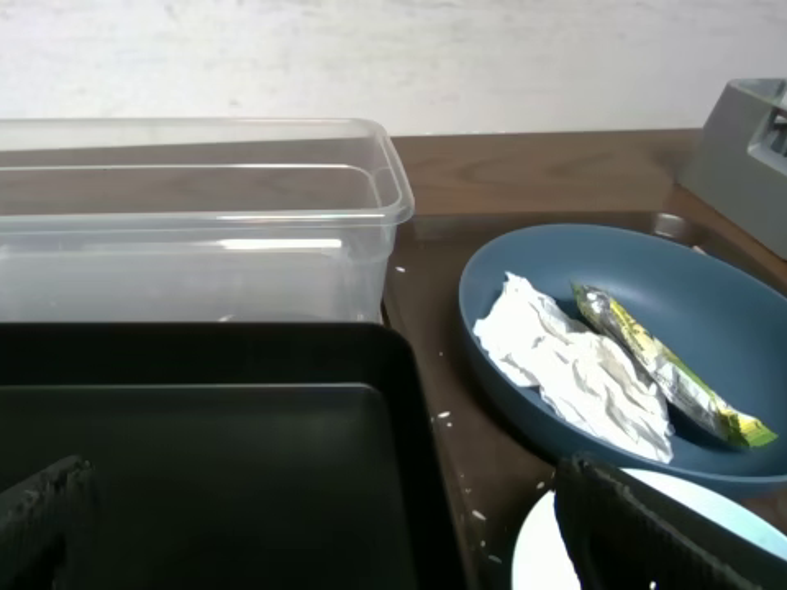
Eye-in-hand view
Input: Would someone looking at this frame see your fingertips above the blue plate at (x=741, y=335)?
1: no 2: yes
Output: 1
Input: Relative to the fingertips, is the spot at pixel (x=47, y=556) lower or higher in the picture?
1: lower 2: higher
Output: 1
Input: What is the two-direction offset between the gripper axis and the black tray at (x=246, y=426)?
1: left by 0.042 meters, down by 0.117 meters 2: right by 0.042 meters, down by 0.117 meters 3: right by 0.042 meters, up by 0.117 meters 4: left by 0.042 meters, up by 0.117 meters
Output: 1
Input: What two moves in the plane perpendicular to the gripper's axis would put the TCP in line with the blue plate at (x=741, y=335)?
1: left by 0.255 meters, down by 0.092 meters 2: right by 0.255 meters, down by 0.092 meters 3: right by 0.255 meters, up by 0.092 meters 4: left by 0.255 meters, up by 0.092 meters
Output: 2
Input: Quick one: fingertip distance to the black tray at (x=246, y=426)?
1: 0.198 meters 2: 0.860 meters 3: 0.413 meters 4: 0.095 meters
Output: 1
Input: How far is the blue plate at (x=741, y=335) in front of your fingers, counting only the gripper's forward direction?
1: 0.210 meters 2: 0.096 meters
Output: 1
